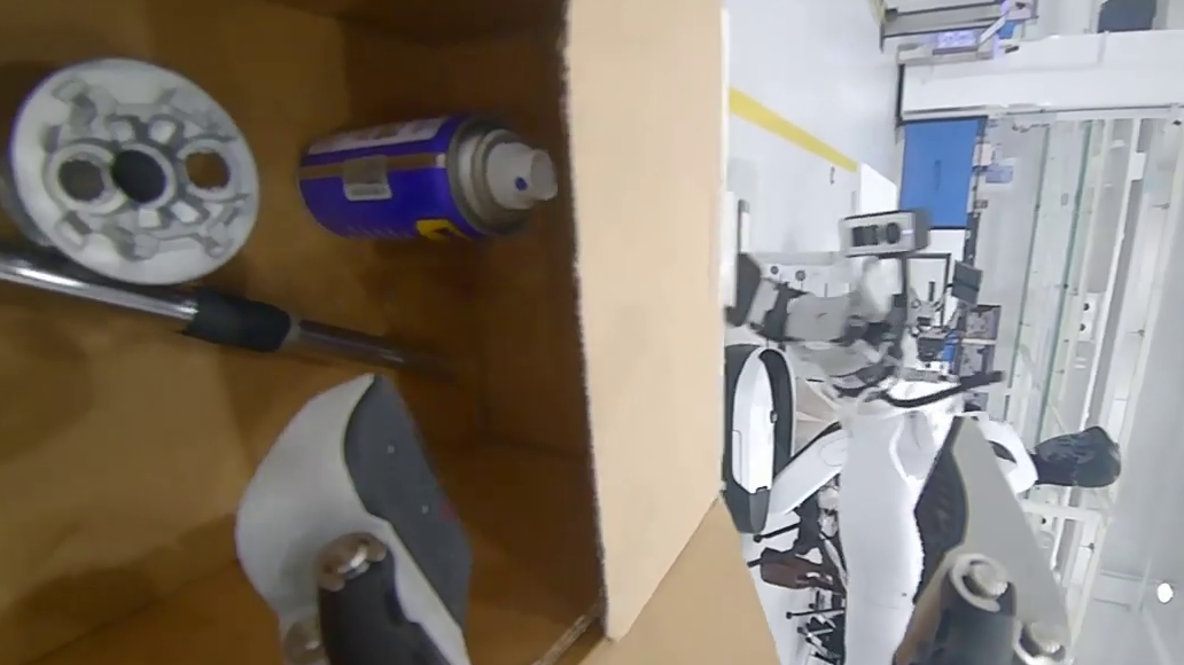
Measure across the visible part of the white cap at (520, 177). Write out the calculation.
Actual span ≈ 2.4 cm
Edges: (517, 141), (524, 209)
Span in the image = √((524 − 517)² + (209 − 141)²) = 68 px
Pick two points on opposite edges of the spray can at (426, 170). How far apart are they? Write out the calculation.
Actual span ≈ 4.1 cm
Edges: (425, 119), (428, 237)
Span in the image = √((428 − 425)² + (237 − 119)²) = 118 px
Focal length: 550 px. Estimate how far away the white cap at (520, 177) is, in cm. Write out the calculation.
Depth = focal length × actual span ÷ span in the image = 550 × 2.4 ÷ 68 = 19.4 cm
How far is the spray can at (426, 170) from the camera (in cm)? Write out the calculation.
Depth = focal length × actual span ÷ span in the image = 550 × 4.1 ÷ 118 = 19.1 cm
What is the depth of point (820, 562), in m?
2.949
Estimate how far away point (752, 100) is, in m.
2.421
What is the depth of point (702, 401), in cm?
24.0
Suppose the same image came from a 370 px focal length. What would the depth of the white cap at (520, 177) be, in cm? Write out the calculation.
Depth = focal length × actual span ÷ span in the image = 370 × 2.4 ÷ 68 = 13.1 cm
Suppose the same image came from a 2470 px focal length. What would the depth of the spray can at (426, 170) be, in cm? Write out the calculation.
Depth = focal length × actual span ÷ span in the image = 2470 × 4.1 ÷ 118 = 85.8 cm
